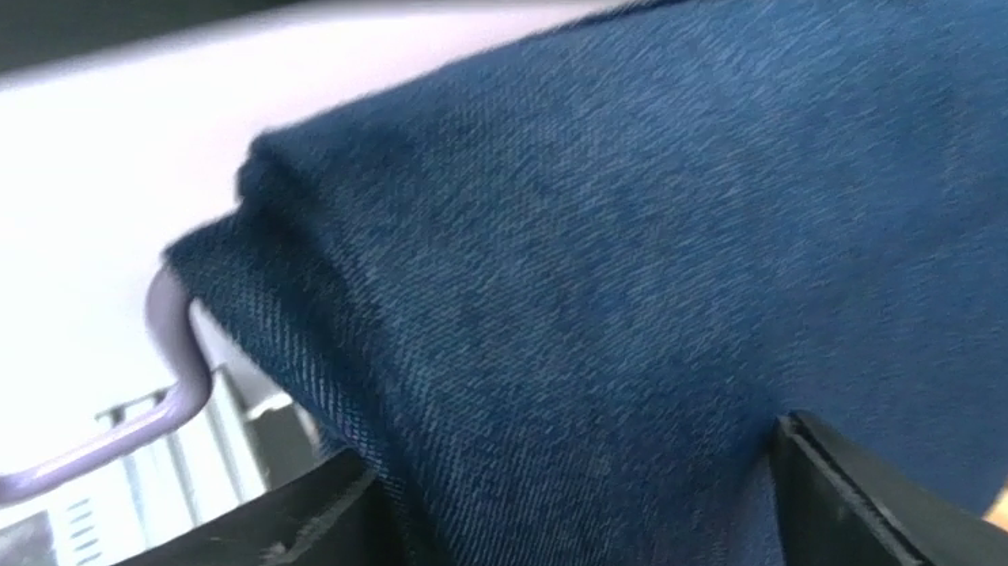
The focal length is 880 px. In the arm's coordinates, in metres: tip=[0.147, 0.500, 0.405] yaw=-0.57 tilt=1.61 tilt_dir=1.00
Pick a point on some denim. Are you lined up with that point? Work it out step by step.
Denim: at (770, 198)
Spot straight below the gripper: (608, 434)
Offset right in the picture ≈ 0.026 m
Offset up in the picture ≈ 0.017 m
Picture right, in the arm's axes = (cos(yaw), sin(yaw)) = (cos(-0.57), sin(-0.57)) = (0.842, -0.540)
Picture up, in the arm's axes = (-sin(yaw), cos(yaw)) = (0.540, 0.842)
Move = offset right × picture right + offset up × picture up = 0.026 × (0.842, -0.540) + 0.017 × (0.540, 0.842) = (0.031, 0.000) m
Target = tip + move = (0.147, 0.500) + (0.031, 0.000) = (0.178, 0.500) m
Length of the move = √(0.031² + 0.000²) = 0.031 m
Lined up (within 0.02 m)? 0.031 ≥ 0.02, so no
